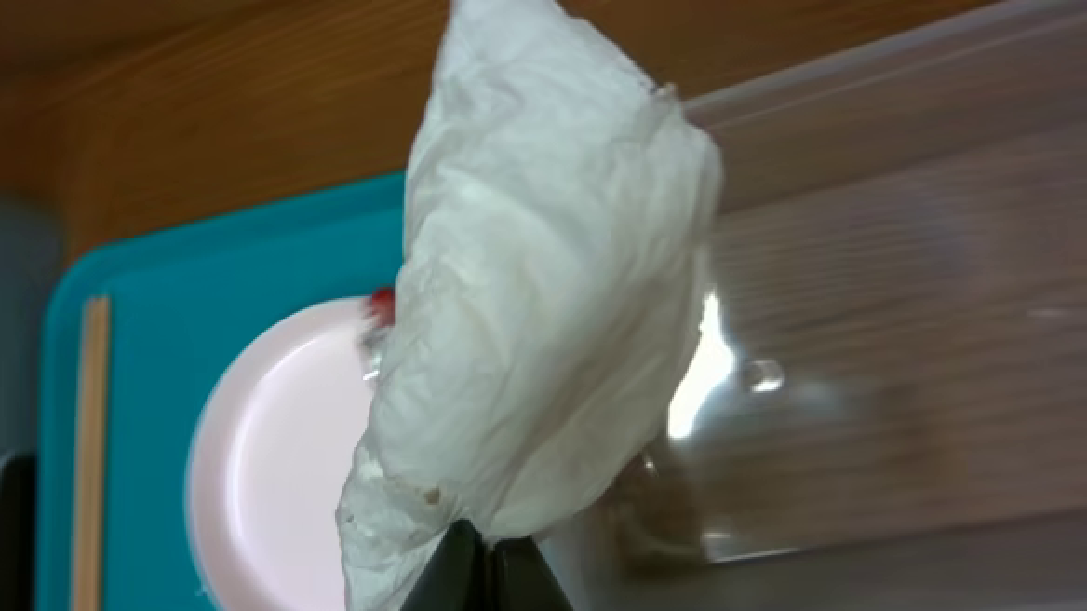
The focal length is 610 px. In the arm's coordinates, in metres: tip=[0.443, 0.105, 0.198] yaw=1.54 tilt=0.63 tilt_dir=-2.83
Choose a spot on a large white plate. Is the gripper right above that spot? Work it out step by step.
Large white plate: pixel (281, 421)
Spot straight below the gripper: (587, 471)
Offset right in the picture ≈ -0.164 m
Offset up in the picture ≈ 0.023 m
Picture right, in the arm's axes = (cos(yaw), sin(yaw)) = (cos(1.54), sin(1.54)) = (0.031, 1.000)
Picture up, in the arm's axes = (-sin(yaw), cos(yaw)) = (-1.000, 0.031)
Move = offset right × picture right + offset up × picture up = -0.164 × (0.031, 1.000) + 0.023 × (-1.000, 0.031) = (-0.028, -0.163) m
Target = tip + move = (0.443, 0.105) + (-0.028, -0.163) = (0.415, -0.058) m
Length of the move = √((-0.028)² + (-0.163)²) = 0.165 m
Lined up (within 0.02 m)? 0.165 ≥ 0.02, so no
